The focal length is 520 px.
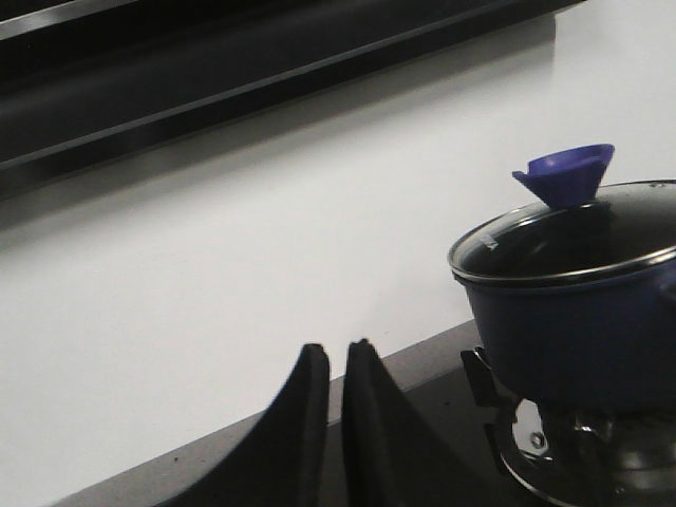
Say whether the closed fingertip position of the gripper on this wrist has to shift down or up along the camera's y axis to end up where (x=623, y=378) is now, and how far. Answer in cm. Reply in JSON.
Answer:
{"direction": "down", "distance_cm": 4.6}

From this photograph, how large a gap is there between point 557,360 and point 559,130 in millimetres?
385

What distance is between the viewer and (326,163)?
56.0 cm

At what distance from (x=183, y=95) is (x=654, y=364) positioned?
39.4cm

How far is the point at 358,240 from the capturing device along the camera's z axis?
57.6 centimetres

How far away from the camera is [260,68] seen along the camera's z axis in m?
0.466

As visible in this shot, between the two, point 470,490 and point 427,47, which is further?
point 427,47

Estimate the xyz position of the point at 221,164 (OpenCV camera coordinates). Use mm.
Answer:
(-121, -70, 537)

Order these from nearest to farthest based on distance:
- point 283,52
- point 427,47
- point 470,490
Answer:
1. point 470,490
2. point 283,52
3. point 427,47

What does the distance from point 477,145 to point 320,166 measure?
18.2 cm

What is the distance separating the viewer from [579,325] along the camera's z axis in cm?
28.0

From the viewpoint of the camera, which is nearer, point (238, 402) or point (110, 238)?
point (110, 238)

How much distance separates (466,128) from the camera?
0.586 meters

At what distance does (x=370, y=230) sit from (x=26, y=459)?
0.422 meters

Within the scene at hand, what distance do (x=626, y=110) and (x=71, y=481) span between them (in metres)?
0.737

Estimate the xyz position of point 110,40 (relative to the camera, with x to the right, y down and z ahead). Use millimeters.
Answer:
(-190, -160, 438)

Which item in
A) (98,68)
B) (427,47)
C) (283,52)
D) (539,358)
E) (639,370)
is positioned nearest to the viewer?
(639,370)

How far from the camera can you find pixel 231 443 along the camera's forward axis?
1.736 feet

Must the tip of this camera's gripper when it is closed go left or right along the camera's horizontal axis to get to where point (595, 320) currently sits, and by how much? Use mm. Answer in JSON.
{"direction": "right", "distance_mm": 134}

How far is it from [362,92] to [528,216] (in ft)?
0.863

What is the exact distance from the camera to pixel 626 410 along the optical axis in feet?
0.960

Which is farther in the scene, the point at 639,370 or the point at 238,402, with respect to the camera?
the point at 238,402

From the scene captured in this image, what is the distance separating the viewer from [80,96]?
434 millimetres

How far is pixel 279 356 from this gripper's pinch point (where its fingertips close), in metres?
0.474

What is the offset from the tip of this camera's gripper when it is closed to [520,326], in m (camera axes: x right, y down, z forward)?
(0.106, 0.022, 0.188)

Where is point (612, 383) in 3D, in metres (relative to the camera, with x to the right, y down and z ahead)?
(0.149, 0.083, 0.287)

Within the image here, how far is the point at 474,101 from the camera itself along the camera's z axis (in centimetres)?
58.5
